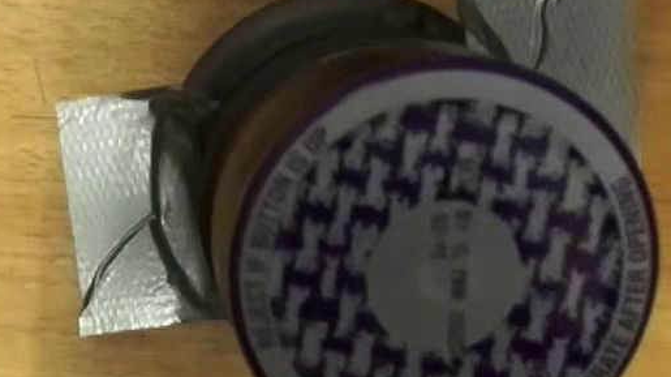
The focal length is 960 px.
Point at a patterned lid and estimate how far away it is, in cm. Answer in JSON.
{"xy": [443, 273], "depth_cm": 15.2}
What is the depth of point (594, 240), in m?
0.151
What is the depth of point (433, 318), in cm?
15.4
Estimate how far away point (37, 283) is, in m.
0.285
